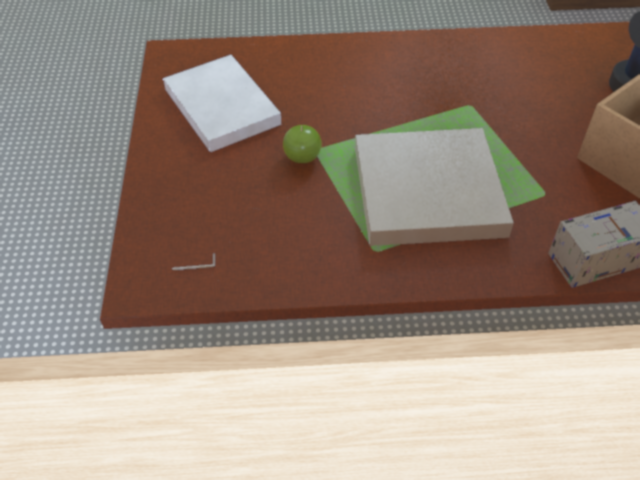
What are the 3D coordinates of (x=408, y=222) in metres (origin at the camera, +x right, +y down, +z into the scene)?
(0.138, -0.027, 1.101)

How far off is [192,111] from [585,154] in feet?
2.294

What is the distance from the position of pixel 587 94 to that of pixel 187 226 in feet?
2.615

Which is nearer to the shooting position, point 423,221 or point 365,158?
point 423,221

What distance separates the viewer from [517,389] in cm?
56.2

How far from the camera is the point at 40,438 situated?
1.910 feet

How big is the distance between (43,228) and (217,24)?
107.4cm

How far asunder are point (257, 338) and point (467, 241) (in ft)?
2.605

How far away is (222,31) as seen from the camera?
2.608m

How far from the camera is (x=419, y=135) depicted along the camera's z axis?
4.029 ft

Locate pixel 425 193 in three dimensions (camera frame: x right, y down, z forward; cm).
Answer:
(17.0, -7.5, 114.0)

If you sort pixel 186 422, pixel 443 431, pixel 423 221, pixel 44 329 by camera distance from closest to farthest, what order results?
pixel 186 422 → pixel 443 431 → pixel 423 221 → pixel 44 329

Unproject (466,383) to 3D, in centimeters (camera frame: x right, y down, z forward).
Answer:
(11.4, 11.2, 54.9)

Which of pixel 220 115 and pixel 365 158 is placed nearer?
pixel 365 158

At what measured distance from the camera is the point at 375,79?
4.547 ft

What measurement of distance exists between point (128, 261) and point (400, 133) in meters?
0.507

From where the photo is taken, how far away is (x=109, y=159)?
7.160 feet

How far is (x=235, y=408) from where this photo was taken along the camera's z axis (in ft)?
1.838

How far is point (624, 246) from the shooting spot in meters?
1.020

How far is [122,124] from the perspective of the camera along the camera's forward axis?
228.5cm

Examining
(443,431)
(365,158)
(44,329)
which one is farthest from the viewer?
(44,329)

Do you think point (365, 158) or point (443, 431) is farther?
point (365, 158)

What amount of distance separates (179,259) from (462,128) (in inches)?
22.29
